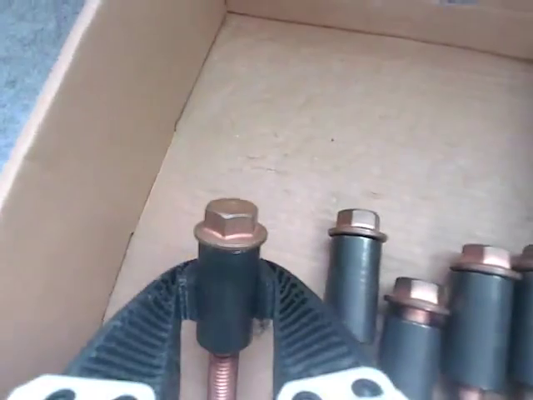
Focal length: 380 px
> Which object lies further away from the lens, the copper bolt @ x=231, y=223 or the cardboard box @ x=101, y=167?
The cardboard box
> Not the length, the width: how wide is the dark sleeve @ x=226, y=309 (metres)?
0.019 m
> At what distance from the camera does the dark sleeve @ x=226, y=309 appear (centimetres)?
11.0 cm
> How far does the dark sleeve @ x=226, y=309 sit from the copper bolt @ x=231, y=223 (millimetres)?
26 mm
